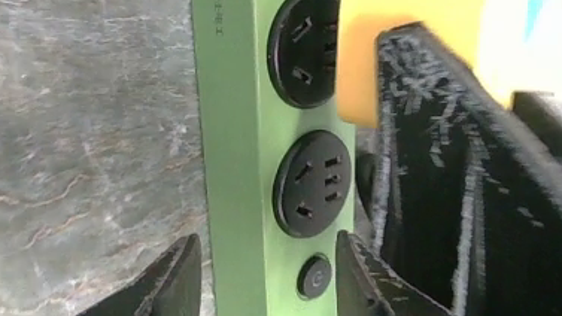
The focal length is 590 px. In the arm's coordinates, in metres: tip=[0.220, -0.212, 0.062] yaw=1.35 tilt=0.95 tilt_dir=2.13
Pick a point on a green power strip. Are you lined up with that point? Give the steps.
Green power strip: pixel (273, 280)
Going straight down, the gripper lands at: (148, 204)
Offset right in the image ≈ 0.027 m
Offset up in the image ≈ -0.027 m
Image right, in the arm's axes = (cos(yaw), sin(yaw)) = (cos(1.35), sin(1.35)) = (0.219, 0.976)
Image up, in the arm's axes = (-sin(yaw), cos(yaw)) = (-0.976, 0.219)
Move = offset right × image right + offset up × image up = 0.027 × (0.219, 0.976) + (-0.027) × (-0.976, 0.219) = (0.032, 0.020) m
Goal = tip + move = (0.220, -0.212) + (0.032, 0.020) = (0.252, -0.192) m
Distance to move = √(0.032² + 0.020²) = 0.038 m
Lined up (within 0.02 m)? 0.038 ≥ 0.02, so no
